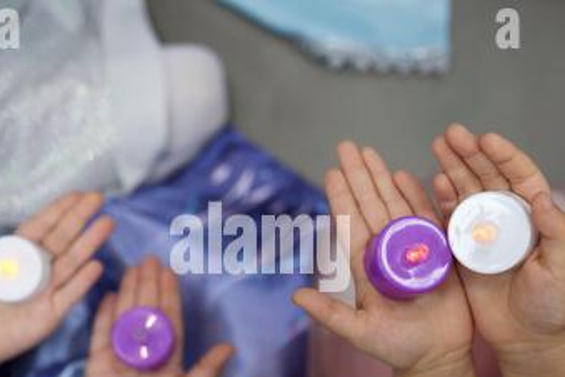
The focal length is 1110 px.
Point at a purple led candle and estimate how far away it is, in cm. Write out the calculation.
Position in the image: (407, 257)
Edges: (370, 281), (445, 237)
Size in the image = sqrt((445 - 370)**2 + (281 - 237)**2) = 87 px
True size ~ 3.9 cm
Depth = focal length * true size / size in the image = 1110 * 3.9 / 87 = 49.8 cm
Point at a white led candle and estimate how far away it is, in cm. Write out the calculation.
Position in the image: (492, 232)
Edges: (450, 246), (530, 219)
Size in the image = sqrt((530 - 450)**2 + (246 - 219)**2) = 84 px
True size ~ 3.7 cm
Depth = focal length * true size / size in the image = 1110 * 3.7 / 84 = 48.9 cm
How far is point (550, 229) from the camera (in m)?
0.477
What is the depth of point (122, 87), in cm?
64.3
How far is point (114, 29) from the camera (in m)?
0.650
